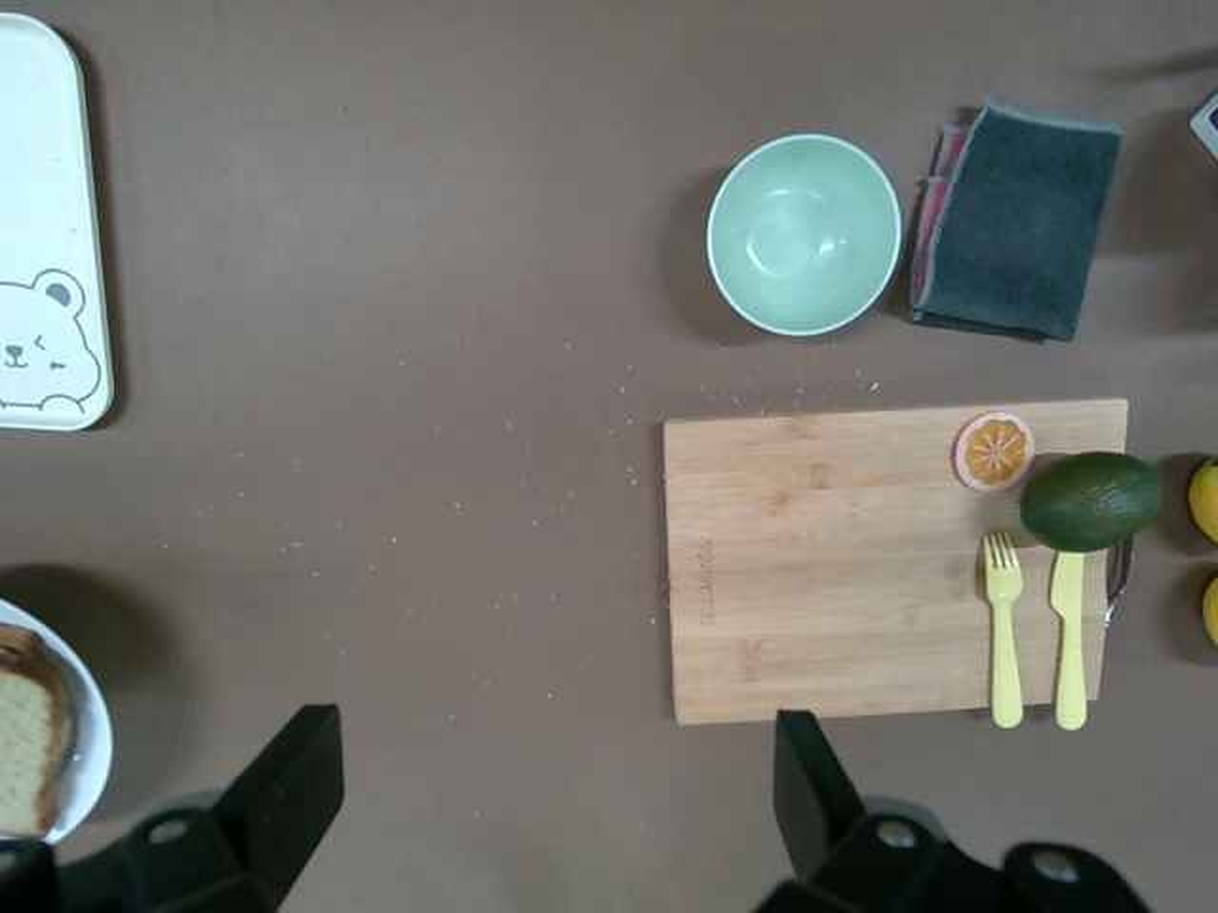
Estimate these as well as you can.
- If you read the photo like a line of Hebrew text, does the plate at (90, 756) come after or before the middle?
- After
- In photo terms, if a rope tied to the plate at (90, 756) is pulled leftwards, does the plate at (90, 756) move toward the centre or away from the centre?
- Away from the centre
